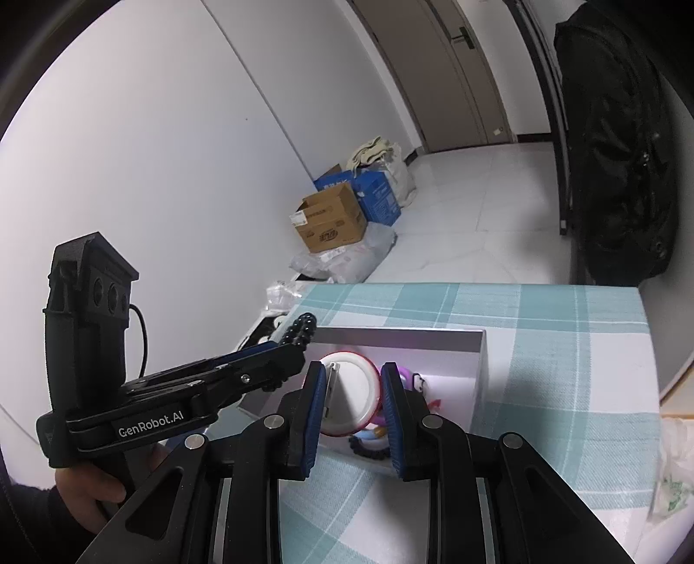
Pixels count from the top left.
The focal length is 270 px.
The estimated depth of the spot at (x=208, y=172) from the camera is 85.4 centimeters.
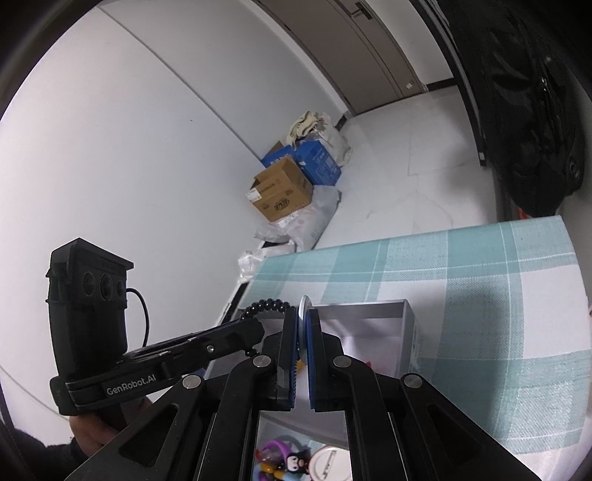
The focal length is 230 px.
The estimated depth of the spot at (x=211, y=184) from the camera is 104.5 centimeters.
